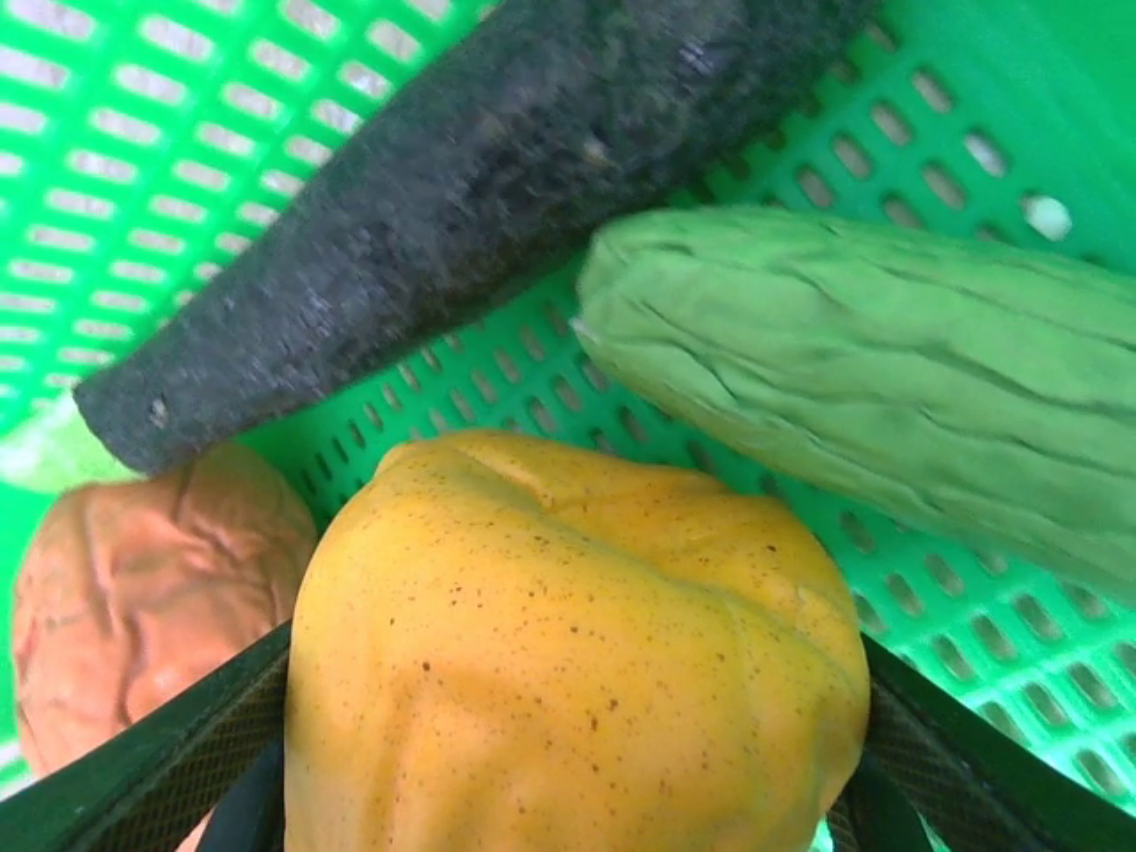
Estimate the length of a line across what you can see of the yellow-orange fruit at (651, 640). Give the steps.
Real size ≈ 6.3 cm
Edge pixels: (291, 640), (859, 640)
Size in the image = 859 - 291 = 568 px
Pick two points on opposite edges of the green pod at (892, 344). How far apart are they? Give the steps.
Real size ≈ 3.1 cm
Edge pixels: (838, 491), (933, 236)
Size in the image = √((933 - 838)² + (491 - 236)²) = 272 px
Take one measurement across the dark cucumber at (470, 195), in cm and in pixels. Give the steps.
Real size ≈ 2.8 cm
Edge pixels: (401, 91), (524, 276)
Size in the image = √((524 - 401)² + (276 - 91)²) = 222 px
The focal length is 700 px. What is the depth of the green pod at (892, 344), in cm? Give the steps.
Distance = focal length × real size / size in the image = 700 × 3.1 / 272 = 8.0 cm
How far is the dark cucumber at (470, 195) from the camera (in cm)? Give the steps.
Distance = focal length × real size / size in the image = 700 × 2.8 / 222 = 8.8 cm
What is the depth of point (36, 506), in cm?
13.8
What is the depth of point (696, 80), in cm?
8.1
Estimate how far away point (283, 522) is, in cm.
13.4
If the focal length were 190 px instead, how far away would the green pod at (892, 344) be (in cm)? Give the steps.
Distance = focal length × real size / size in the image = 190 × 3.1 / 272 = 2.2 cm
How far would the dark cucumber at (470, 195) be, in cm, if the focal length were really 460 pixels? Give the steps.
Distance = focal length × real size / size in the image = 460 × 2.8 / 222 = 5.8 cm
